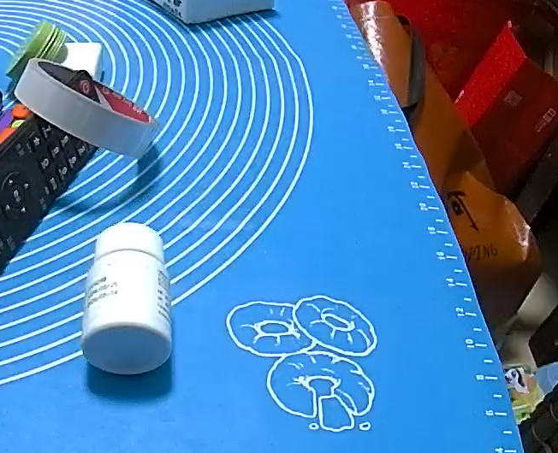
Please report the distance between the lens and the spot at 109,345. 24.6 centimetres.
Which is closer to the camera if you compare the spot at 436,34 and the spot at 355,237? The spot at 355,237.
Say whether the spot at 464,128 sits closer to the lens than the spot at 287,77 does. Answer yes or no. No.
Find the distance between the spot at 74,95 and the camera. 31.0 centimetres.
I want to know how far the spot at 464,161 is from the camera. 83.2 centimetres.
